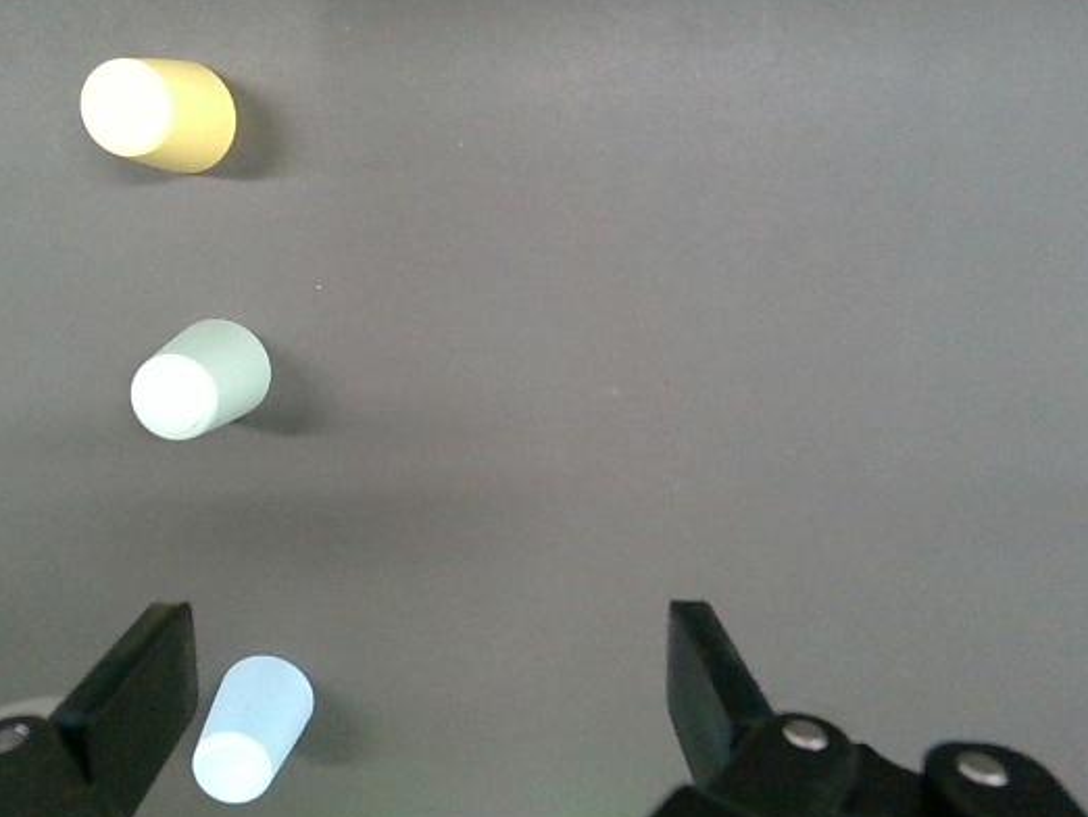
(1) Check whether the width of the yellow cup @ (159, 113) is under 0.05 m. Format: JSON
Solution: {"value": false}
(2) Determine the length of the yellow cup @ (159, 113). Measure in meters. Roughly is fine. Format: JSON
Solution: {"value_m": 0.10}
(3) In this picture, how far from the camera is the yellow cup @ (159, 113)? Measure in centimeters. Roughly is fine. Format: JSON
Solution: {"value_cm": 48}
